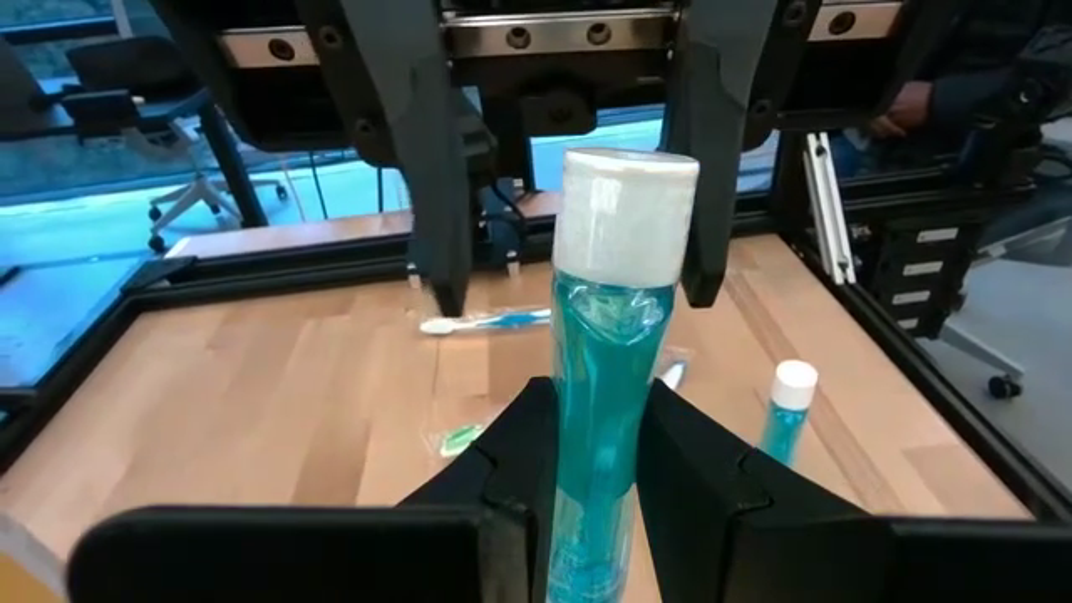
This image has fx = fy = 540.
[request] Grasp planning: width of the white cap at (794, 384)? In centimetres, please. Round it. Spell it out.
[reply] Two centimetres
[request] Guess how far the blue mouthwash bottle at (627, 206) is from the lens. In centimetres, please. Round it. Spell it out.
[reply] Eight centimetres
